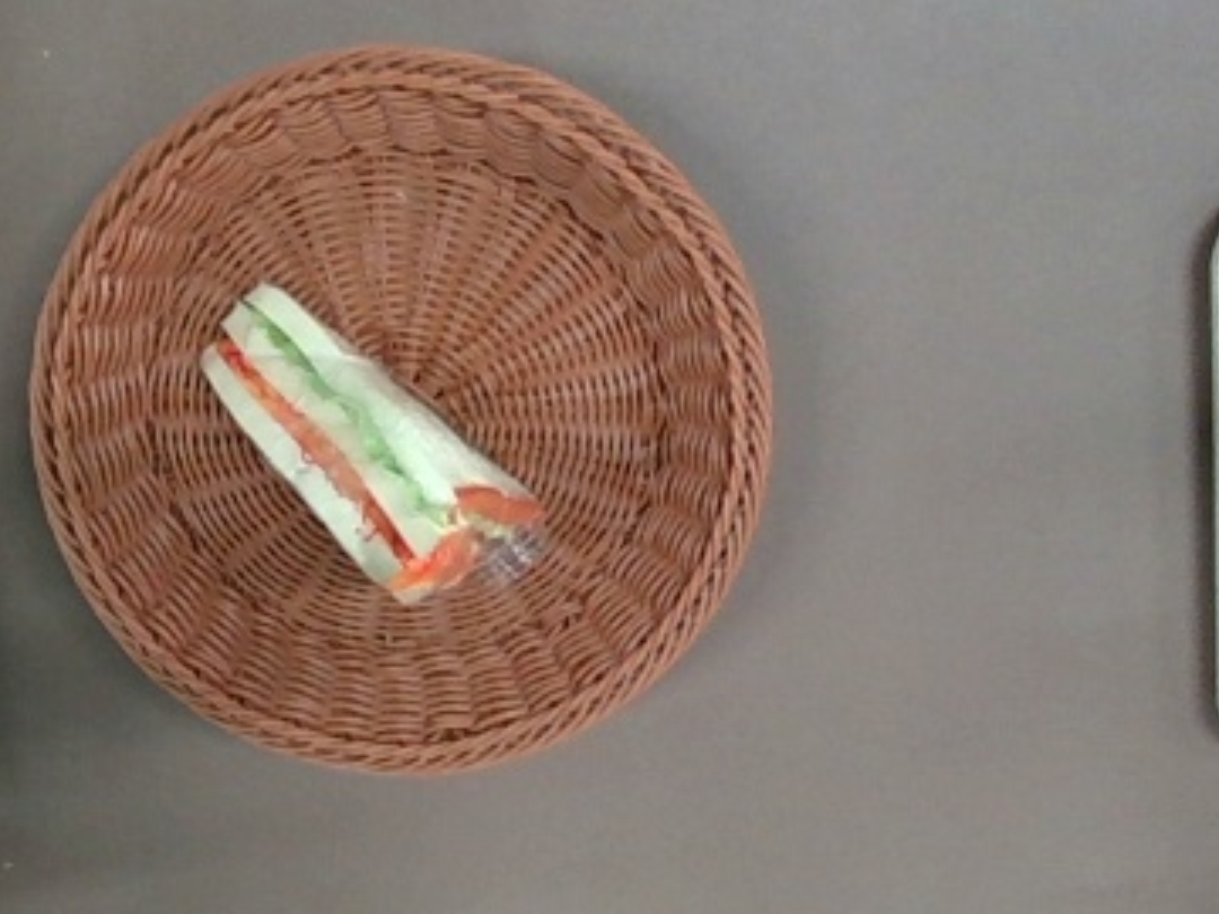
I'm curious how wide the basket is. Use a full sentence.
The real-world width of the basket is close to 29.2cm.
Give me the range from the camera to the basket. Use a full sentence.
By my estimate, the basket is 54.2cm from the camera.
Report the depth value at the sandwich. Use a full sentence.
The sandwich sits 47.7cm from the camera.
